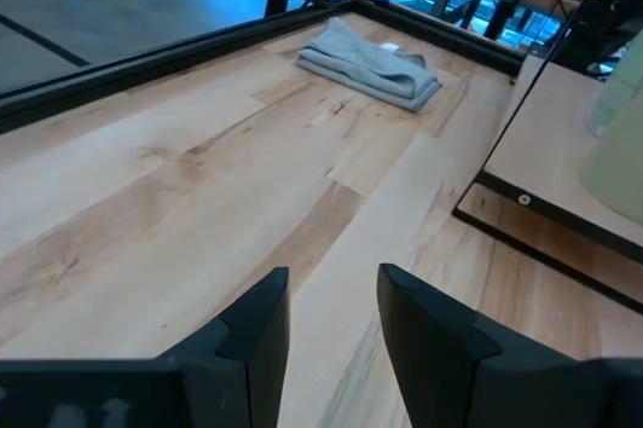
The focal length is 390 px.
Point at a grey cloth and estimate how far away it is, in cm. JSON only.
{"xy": [387, 75], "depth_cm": 44.7}
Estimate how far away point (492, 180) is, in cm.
28.2
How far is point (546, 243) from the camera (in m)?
0.310
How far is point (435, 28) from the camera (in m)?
0.676
